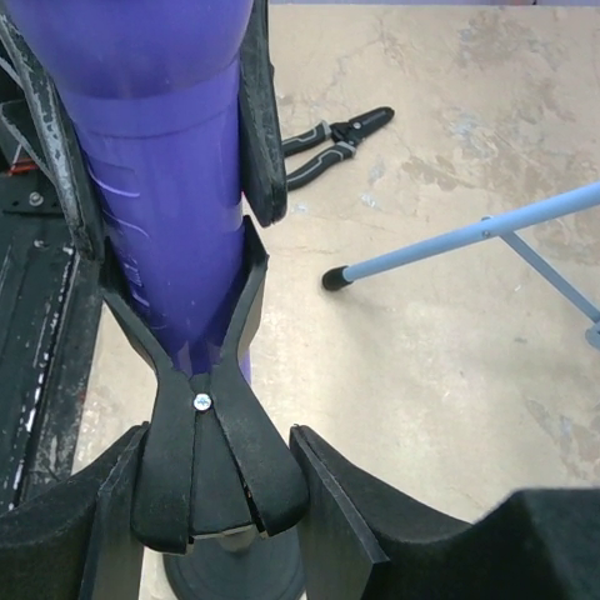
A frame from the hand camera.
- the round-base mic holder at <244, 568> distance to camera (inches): 14.8
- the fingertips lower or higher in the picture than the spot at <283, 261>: lower
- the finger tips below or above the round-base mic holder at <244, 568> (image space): above
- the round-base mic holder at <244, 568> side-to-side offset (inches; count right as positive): +0.5
